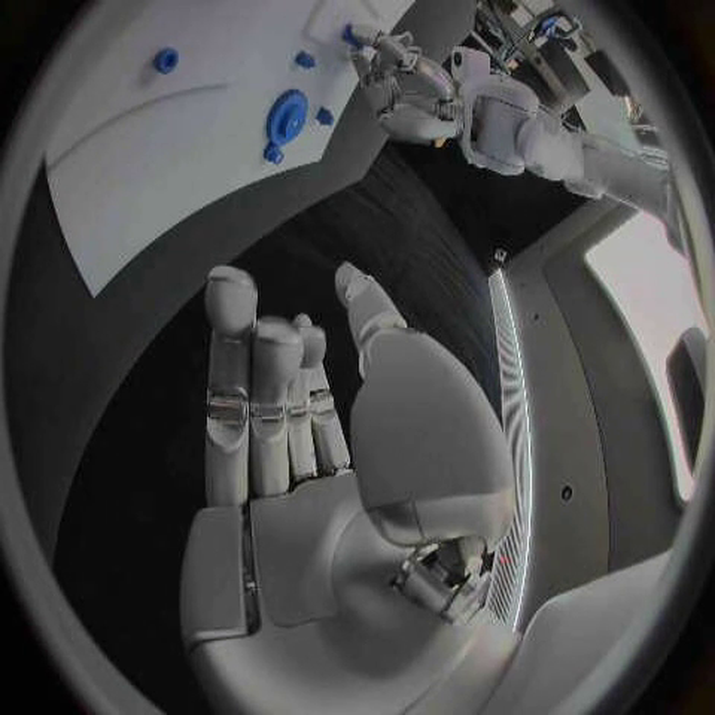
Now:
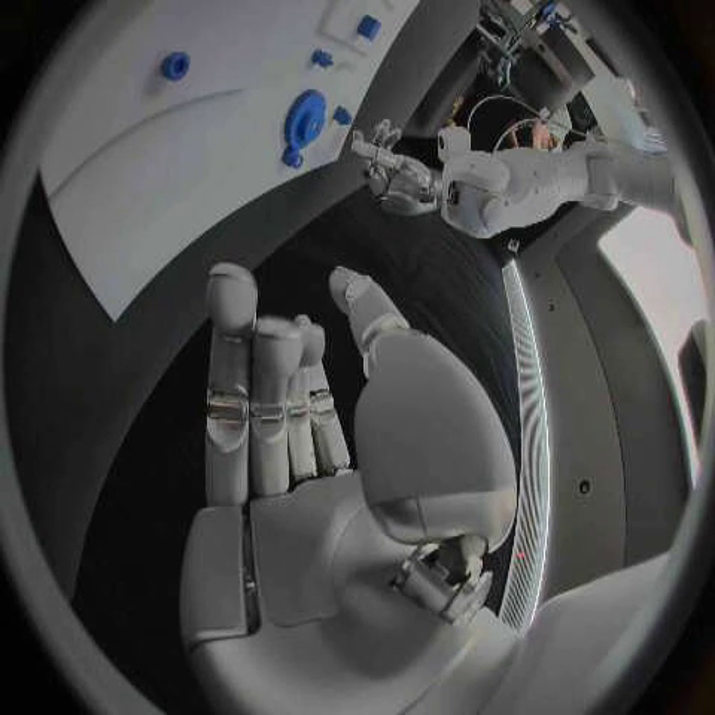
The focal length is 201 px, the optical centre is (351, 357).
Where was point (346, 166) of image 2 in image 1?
[329, 166]
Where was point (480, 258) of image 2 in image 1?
[466, 265]
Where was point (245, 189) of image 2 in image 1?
[226, 181]
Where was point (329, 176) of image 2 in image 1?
[312, 175]
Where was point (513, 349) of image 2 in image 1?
[496, 356]
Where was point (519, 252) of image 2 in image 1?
[505, 262]
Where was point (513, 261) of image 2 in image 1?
[499, 270]
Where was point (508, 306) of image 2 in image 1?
[493, 313]
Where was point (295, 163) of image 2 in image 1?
[276, 159]
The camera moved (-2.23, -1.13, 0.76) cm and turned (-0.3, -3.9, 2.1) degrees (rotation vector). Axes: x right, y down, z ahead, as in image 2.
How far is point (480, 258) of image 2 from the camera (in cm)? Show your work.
In image 1: (466, 265)
Lens distortion: too large to triangulate
Estimated depth ≈ 186.0 cm
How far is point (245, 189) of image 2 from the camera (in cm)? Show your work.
In image 1: (226, 181)
Lens distortion: too large to triangulate
Estimated depth ≈ 17.2 cm
